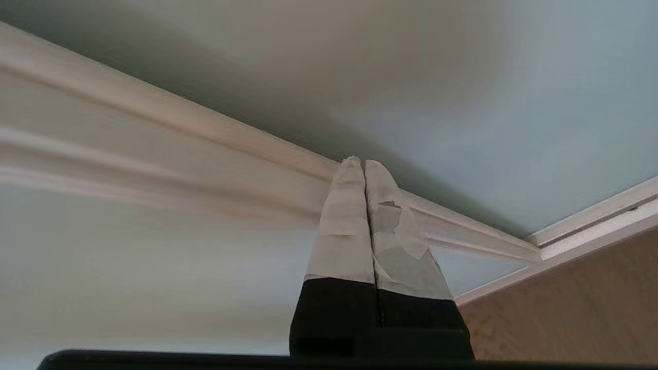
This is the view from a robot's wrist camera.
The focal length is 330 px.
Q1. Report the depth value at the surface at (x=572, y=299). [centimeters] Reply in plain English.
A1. About 58.2 centimeters.

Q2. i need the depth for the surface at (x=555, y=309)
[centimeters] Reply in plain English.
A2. About 59.2 centimeters from the camera.

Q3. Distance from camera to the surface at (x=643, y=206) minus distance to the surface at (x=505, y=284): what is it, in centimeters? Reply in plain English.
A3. Looks like -16.1 centimeters.

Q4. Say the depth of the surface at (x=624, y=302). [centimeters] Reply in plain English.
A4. About 54.1 centimeters from the camera.

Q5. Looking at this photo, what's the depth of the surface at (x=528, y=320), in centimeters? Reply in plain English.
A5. It's 61.4 centimeters away.

